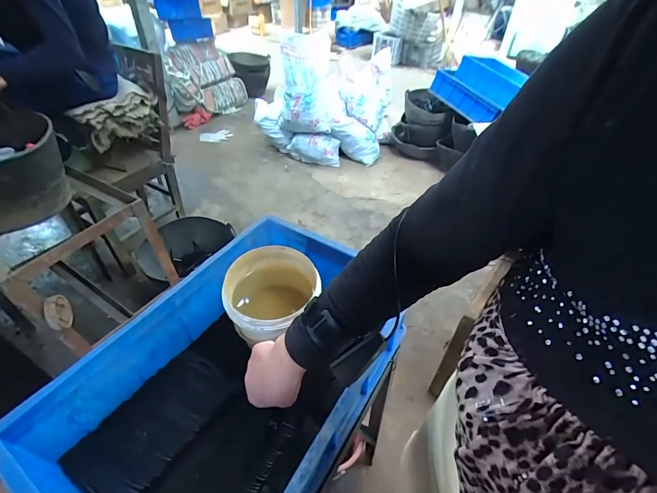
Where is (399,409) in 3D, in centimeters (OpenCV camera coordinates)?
(25.1, 57.7, 119.3)

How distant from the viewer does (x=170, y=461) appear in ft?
1.625

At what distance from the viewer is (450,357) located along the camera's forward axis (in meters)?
1.057

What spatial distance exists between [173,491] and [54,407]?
0.196 metres

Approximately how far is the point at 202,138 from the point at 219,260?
2208mm

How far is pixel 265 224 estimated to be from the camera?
68.9cm

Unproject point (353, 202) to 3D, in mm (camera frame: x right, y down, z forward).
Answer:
(165, -282, 2173)

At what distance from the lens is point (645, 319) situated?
6.00 inches

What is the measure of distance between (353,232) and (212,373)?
1362mm

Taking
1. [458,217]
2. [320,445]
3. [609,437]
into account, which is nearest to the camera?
[609,437]

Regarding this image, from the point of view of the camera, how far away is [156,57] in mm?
1379

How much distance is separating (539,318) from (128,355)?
0.544m

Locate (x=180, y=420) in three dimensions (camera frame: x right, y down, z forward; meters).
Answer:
(-0.234, 0.275, 0.533)

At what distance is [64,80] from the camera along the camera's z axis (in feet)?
3.661

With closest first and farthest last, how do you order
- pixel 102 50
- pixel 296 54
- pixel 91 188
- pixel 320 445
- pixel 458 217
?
pixel 458 217, pixel 320 445, pixel 91 188, pixel 102 50, pixel 296 54

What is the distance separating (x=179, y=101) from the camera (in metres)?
2.552

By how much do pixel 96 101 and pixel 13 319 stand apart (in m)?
0.906

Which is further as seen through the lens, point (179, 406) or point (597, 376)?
point (179, 406)

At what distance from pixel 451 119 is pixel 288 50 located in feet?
4.138

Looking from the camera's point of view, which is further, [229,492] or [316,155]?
[316,155]

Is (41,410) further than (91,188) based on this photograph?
No

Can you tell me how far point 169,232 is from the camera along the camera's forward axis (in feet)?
5.066

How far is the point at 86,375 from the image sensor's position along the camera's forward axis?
0.464 m
